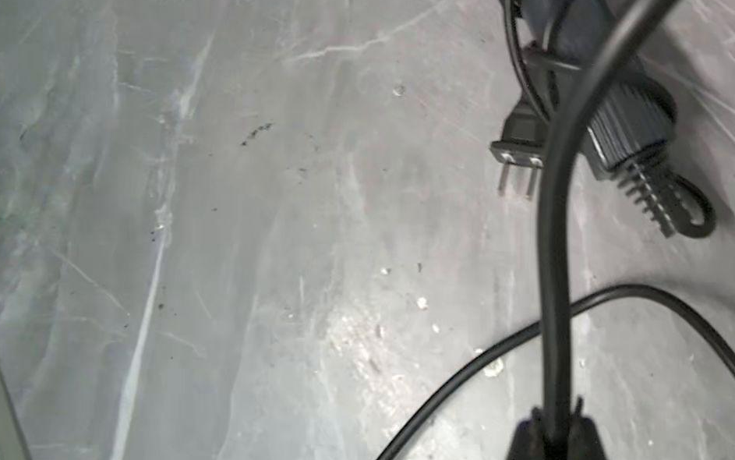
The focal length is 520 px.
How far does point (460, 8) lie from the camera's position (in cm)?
23.8

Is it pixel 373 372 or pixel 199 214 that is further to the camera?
pixel 199 214

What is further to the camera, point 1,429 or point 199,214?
point 1,429

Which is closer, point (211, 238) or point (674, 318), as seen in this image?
point (674, 318)

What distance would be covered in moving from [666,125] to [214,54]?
0.232 m

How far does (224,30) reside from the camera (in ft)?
0.987

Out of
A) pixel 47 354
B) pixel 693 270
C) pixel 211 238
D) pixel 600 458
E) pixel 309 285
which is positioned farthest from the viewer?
pixel 47 354

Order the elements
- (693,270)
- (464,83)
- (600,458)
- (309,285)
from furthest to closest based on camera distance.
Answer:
(309,285) > (464,83) > (693,270) > (600,458)

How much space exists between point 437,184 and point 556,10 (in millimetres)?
90

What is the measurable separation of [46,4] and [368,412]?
0.291m

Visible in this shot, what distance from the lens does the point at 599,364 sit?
0.193 metres

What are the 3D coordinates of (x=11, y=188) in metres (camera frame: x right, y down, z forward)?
(-0.176, -0.025, 0.349)

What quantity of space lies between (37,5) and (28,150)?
0.083 m

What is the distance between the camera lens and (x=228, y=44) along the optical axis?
298 mm

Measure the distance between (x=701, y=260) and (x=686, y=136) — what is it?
0.047m

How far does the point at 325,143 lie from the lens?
0.263 m

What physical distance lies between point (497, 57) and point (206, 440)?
20.0cm

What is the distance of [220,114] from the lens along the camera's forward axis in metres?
0.294

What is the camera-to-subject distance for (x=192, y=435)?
0.904 ft

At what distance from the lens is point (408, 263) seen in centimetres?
23.6

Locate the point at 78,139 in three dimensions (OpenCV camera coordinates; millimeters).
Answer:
(-142, -48, 334)

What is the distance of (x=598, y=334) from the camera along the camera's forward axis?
0.194 metres

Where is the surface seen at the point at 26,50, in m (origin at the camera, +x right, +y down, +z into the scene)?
(-0.182, -0.098, 0.362)
